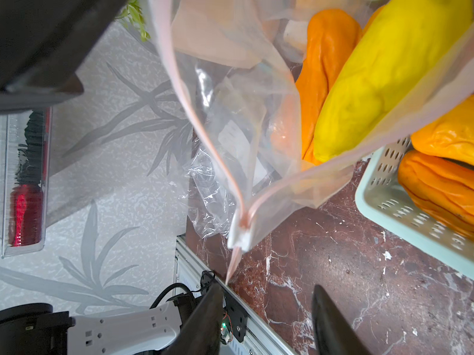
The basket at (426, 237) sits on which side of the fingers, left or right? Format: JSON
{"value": "right"}
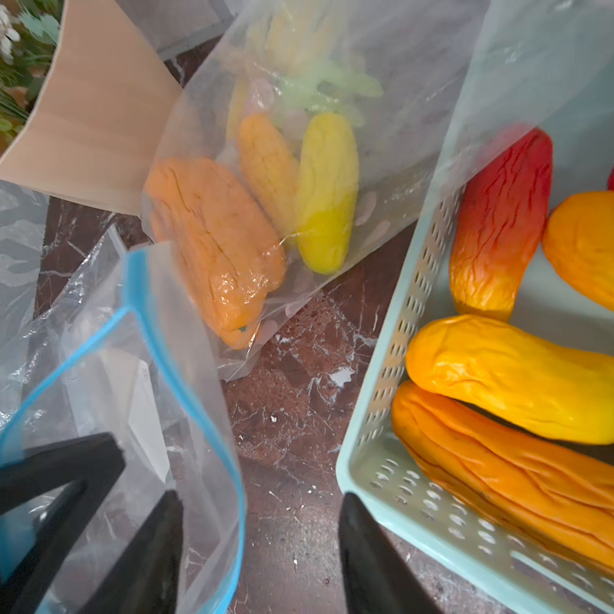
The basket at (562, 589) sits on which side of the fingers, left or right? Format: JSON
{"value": "right"}
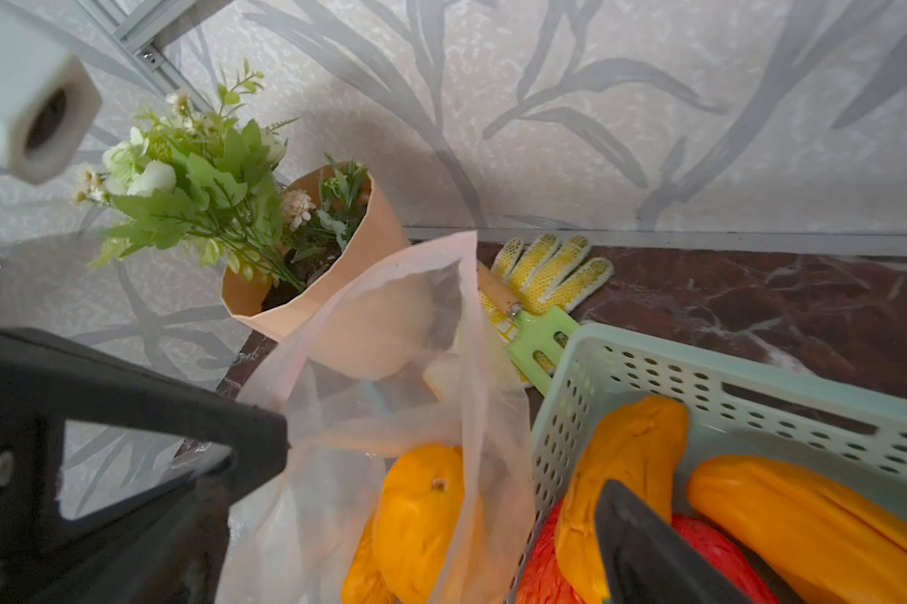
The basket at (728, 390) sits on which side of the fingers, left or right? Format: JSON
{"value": "right"}
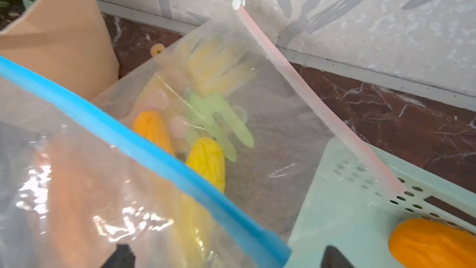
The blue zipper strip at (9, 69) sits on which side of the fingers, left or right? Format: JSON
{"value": "left"}
